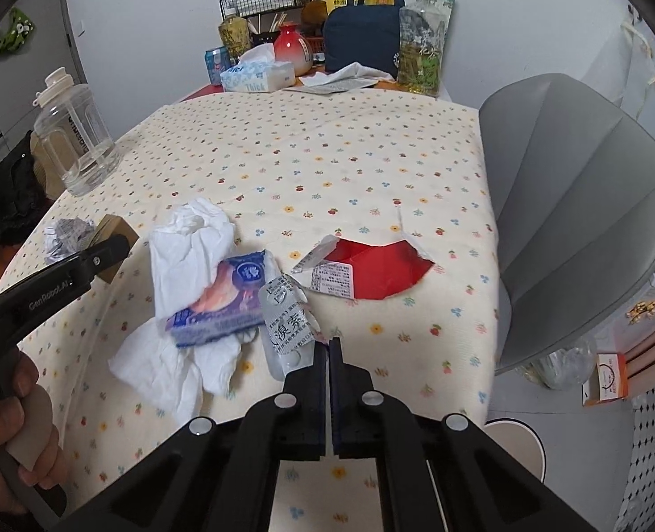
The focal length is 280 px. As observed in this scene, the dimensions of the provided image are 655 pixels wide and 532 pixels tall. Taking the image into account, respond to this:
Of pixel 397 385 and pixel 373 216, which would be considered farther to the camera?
pixel 373 216

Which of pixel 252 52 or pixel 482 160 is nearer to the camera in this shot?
pixel 482 160

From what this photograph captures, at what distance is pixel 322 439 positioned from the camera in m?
0.064

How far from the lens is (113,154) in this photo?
1.083 feet

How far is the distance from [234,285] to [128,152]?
44.0cm

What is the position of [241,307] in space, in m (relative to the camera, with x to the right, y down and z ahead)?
(-0.046, 0.022, 0.140)

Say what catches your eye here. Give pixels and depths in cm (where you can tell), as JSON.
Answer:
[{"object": "purple tissue packet", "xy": [222, 304], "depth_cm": 13.9}, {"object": "silver blister pack", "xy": [289, 321], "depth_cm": 12.0}, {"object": "white tissue", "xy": [188, 237], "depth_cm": 16.5}, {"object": "grey chair", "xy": [578, 219]}, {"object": "round white bin", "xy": [517, 442]}, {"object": "torn red carton", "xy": [367, 270], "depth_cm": 18.7}]

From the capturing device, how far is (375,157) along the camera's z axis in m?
0.280

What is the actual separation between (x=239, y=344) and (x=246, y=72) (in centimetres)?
52.7

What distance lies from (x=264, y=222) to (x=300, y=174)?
74 mm

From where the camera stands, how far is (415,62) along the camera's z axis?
15.14 inches

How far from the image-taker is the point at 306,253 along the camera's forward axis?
20.2 centimetres

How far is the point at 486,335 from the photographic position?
0.156 meters

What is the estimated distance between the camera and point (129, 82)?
0.890 metres

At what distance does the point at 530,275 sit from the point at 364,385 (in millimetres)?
526

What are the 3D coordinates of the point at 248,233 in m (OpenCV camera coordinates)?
(-0.064, -0.026, 0.216)

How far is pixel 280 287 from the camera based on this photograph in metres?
0.132

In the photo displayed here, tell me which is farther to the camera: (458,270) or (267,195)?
(267,195)
